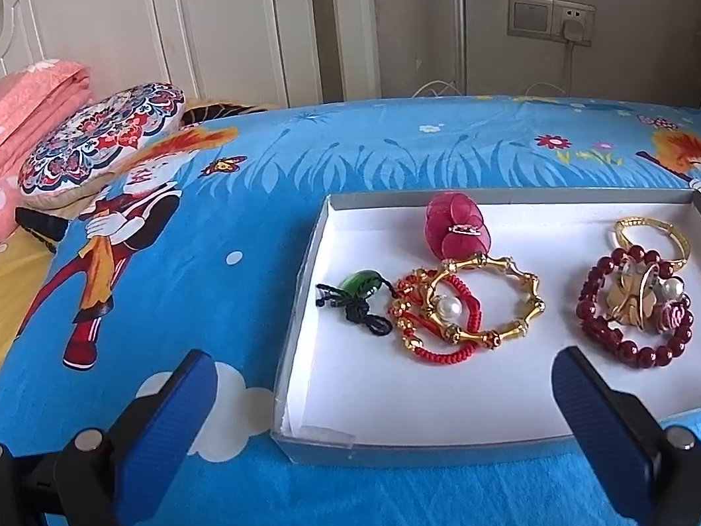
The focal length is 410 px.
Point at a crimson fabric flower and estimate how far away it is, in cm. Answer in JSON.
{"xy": [457, 232], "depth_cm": 24.6}
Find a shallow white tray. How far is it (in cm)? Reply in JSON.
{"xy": [354, 399], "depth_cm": 19.1}
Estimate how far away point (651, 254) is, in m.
0.218
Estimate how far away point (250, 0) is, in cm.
71.5
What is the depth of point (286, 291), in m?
0.253
